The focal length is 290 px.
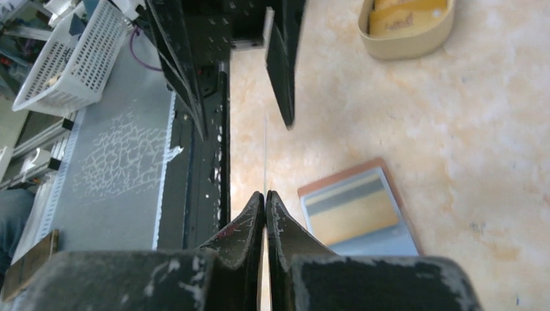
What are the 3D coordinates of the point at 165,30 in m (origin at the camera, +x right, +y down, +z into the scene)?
(-0.071, -0.081, 0.183)

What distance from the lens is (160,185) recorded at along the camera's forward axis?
0.47m

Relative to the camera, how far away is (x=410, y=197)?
281 mm

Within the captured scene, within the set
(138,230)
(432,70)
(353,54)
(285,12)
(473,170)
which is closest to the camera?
(285,12)

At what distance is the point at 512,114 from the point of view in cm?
26.4

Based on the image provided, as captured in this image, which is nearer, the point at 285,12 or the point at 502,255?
the point at 285,12

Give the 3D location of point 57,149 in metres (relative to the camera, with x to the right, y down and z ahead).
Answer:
(-0.582, -0.015, 0.753)

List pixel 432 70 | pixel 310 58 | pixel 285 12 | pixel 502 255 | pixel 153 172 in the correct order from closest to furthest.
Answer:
pixel 285 12
pixel 502 255
pixel 432 70
pixel 310 58
pixel 153 172

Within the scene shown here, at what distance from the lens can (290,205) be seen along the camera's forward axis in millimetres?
345

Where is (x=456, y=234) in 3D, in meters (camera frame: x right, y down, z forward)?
(0.161, 0.070, 0.250)

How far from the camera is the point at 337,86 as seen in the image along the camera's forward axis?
381 mm

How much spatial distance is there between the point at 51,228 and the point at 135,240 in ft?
1.00

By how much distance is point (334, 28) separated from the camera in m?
0.42

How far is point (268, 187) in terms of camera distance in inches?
14.66

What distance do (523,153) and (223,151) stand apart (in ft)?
1.19

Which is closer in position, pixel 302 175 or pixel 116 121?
pixel 302 175

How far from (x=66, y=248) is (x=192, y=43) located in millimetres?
536

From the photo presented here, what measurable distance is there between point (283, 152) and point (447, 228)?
0.672ft

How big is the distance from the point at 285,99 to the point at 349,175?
13.6cm

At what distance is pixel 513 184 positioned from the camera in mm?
244

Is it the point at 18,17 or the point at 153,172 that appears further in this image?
the point at 18,17

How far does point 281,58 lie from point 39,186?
81.1 centimetres

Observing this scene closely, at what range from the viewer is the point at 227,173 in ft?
1.40
